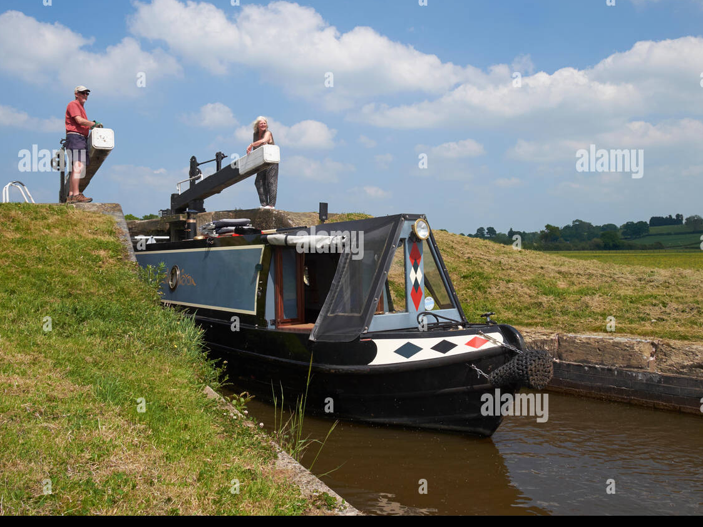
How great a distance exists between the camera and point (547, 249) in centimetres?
4771

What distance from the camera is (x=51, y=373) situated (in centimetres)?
471

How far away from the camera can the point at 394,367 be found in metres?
6.60

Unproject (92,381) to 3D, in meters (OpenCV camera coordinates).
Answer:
(-2.17, 0.99, 4.79)

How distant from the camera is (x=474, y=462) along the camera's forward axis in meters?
6.18

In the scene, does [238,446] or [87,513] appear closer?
[87,513]

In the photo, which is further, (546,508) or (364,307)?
(364,307)

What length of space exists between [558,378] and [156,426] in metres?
6.85

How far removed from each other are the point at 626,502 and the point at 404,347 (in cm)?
260

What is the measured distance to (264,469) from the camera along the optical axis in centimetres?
402

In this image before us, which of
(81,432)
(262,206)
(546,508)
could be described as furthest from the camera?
(262,206)

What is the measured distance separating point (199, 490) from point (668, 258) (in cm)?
3404

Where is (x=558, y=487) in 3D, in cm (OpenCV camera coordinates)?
(197, 214, 560)

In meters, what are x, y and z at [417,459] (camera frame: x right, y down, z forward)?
(0.70, 2.09, 6.20)

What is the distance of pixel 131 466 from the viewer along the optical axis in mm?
3444

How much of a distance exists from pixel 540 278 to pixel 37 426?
477 inches

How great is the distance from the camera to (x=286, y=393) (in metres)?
7.76

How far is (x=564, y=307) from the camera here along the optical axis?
11.7 meters

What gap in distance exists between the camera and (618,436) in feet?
23.3

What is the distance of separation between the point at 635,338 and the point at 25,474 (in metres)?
8.27

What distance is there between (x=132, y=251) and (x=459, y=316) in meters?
5.35

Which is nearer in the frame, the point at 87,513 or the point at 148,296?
the point at 87,513

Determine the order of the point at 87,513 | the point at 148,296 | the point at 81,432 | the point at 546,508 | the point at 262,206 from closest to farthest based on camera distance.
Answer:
1. the point at 87,513
2. the point at 81,432
3. the point at 546,508
4. the point at 148,296
5. the point at 262,206
